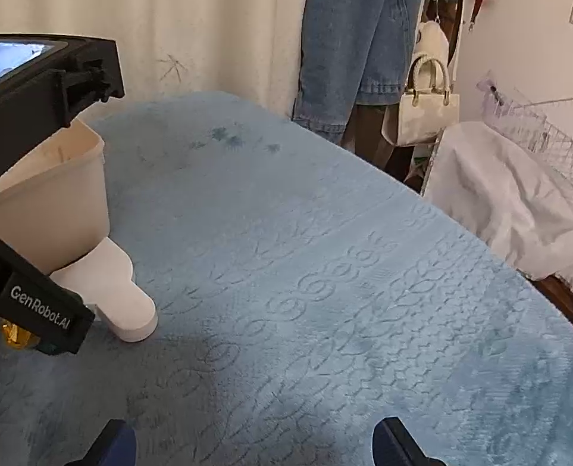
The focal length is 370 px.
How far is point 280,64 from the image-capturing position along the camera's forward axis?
62.8 centimetres

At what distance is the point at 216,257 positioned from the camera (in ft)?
0.884

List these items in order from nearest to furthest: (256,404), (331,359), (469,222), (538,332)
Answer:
(256,404) < (331,359) < (538,332) < (469,222)

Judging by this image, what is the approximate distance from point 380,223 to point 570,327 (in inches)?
8.55

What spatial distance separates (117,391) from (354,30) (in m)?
0.713

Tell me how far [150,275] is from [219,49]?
18.74 inches

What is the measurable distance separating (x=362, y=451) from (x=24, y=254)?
0.824ft

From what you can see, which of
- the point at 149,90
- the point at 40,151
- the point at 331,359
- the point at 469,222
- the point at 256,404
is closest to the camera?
the point at 256,404

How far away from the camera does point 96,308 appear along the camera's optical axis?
202 millimetres

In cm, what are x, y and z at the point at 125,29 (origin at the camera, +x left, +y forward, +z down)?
(21.3, 43.7, -30.8)

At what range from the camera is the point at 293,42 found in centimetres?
63.6

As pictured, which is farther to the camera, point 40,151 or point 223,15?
point 223,15

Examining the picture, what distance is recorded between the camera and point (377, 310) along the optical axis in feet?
0.824

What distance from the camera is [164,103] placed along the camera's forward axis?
512 mm

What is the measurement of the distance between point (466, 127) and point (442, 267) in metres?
0.647

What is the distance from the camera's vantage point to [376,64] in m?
0.684

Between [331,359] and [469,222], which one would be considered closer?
[331,359]

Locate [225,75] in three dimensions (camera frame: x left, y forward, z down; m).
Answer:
(0.098, 0.598, -0.279)

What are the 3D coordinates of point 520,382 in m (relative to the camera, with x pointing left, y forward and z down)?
(-0.177, 0.217, 0.097)

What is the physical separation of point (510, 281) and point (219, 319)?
0.883 ft

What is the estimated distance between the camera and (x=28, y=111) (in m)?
0.087

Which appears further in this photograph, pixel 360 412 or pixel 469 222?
pixel 469 222

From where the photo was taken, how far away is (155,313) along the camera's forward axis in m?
0.206
